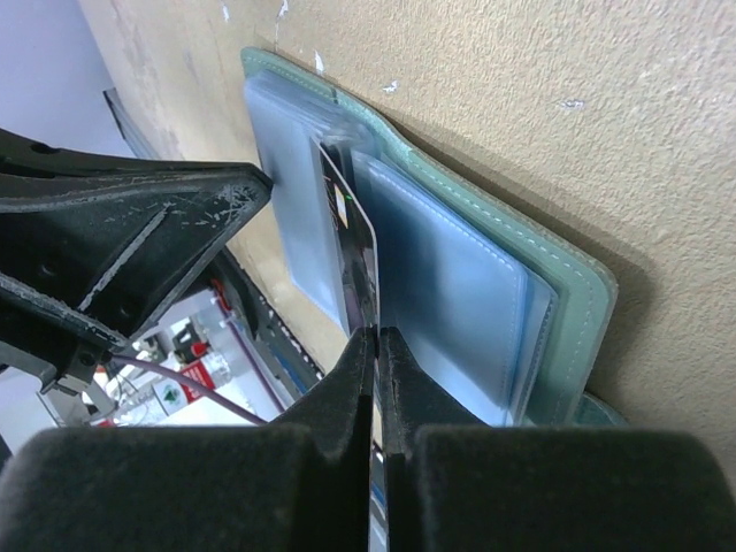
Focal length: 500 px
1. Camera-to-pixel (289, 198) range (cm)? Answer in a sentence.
That's 18.0 centimetres.
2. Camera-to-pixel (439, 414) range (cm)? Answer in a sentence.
That's 8.1 centimetres.
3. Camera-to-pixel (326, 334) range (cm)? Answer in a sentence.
That's 29.0 centimetres.
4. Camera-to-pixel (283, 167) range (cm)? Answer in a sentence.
That's 17.1 centimetres.
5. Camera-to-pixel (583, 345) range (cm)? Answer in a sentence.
That's 9.8 centimetres.
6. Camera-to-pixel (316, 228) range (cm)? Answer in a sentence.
That's 16.9 centimetres.
